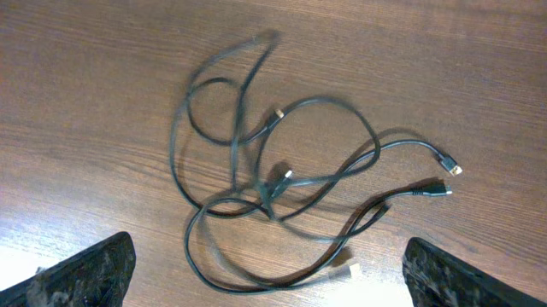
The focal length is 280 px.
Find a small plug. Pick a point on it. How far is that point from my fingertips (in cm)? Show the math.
Where the fingertips would meet: at (270, 253), depth ≈ 9.5 cm
Small plug: at (449, 163), depth ≈ 35.7 cm
Forward = object depth − fingertip depth = 35.7 − 9.5 = 26.2 cm
Right of the fingertips ≈ 23.1 cm
Down from the fingertips ≈ -2.1 cm
Total distance = √(forward² + right² + down²) = √(26.2² + 23.1² + (-2.1)²) = 35.0 cm
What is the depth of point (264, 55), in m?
0.39
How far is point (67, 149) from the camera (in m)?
0.39
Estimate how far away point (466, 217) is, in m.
0.35
